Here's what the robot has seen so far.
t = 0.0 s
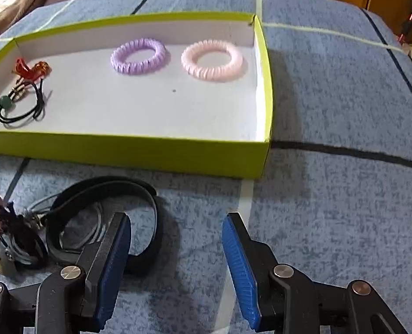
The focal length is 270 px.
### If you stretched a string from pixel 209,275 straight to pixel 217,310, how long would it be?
1.9 cm

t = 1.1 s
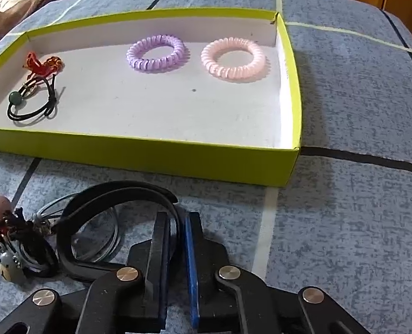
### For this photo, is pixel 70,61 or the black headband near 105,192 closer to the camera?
the black headband near 105,192

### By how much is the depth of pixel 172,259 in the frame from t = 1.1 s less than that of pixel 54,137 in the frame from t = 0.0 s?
2.0 cm

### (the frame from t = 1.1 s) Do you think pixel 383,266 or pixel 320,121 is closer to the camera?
pixel 383,266

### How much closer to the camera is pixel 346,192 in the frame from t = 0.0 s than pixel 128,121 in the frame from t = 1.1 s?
3.0 cm

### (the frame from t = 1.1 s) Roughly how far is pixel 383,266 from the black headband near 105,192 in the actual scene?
15.1 cm

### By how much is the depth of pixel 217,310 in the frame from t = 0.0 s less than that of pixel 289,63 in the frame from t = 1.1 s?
4.7 cm

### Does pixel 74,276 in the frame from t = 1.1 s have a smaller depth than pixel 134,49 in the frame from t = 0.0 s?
yep

